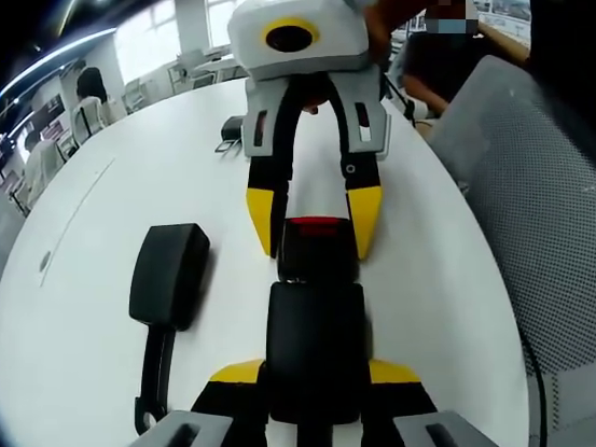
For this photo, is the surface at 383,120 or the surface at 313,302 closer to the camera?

The surface at 313,302

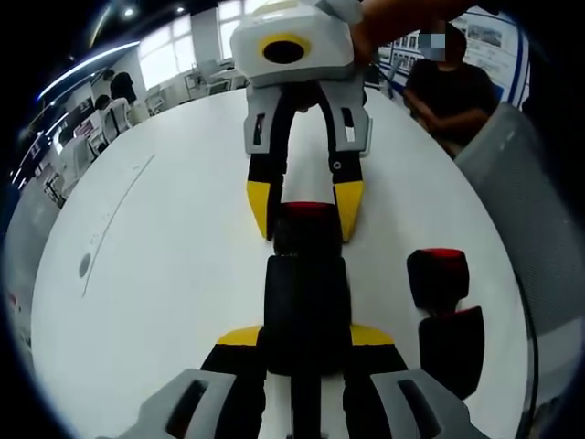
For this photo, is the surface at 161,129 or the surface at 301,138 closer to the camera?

The surface at 301,138

